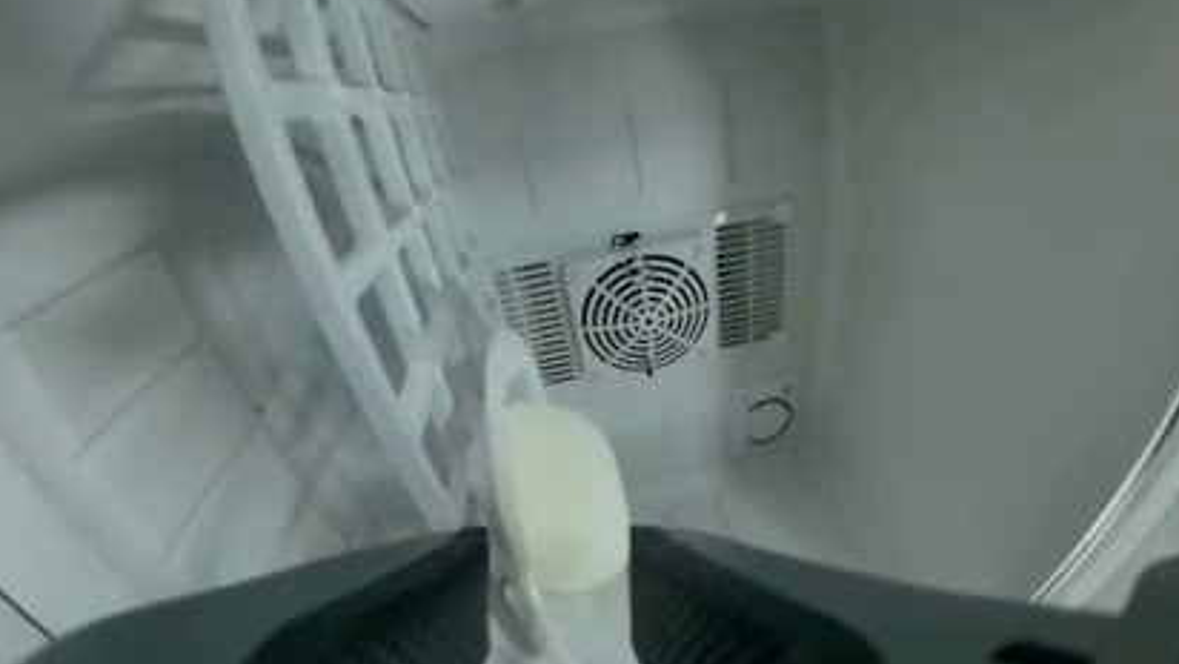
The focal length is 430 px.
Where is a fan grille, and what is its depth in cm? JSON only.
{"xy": [648, 301], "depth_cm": 25.4}
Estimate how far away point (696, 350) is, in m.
0.283
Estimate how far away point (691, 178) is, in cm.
23.3
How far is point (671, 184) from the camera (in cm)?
23.3
